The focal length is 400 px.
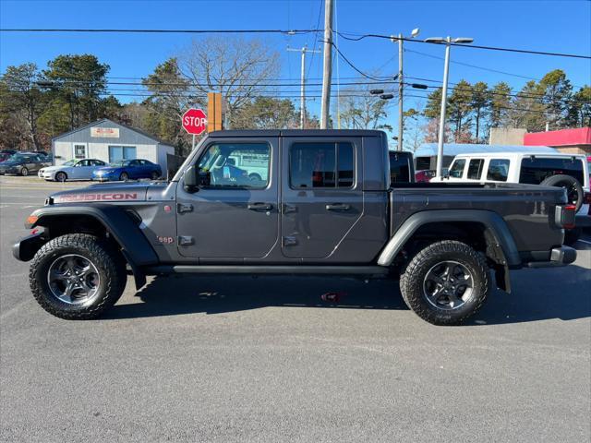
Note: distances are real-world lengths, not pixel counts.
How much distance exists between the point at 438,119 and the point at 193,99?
121 ft

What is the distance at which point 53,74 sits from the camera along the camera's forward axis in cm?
5500

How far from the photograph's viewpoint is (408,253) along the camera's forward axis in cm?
428

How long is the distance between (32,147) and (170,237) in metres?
68.8

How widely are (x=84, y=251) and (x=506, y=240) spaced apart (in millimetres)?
4223

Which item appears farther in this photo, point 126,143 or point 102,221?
point 126,143

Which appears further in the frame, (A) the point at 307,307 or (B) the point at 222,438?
(A) the point at 307,307

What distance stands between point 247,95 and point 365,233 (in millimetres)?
37334

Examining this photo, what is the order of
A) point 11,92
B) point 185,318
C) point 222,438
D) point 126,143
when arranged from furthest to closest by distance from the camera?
point 11,92
point 126,143
point 185,318
point 222,438

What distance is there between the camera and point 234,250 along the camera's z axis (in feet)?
13.3

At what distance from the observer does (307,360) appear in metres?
3.34

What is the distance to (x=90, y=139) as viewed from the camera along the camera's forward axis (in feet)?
115

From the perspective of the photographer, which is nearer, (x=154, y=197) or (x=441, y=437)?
(x=441, y=437)

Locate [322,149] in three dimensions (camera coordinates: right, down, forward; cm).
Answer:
(28, -74, 407)

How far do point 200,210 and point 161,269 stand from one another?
752 millimetres

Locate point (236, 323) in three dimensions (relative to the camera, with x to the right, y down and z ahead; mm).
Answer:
(-605, 1053, 4078)

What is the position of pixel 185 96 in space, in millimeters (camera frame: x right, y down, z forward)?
(-11496, -13036, 41156)

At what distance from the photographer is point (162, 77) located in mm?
50500

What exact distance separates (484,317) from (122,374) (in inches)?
145

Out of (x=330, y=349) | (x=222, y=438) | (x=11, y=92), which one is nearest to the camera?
(x=222, y=438)

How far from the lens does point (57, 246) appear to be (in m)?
3.97

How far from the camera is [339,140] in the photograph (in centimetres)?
407

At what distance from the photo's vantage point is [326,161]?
13.4ft
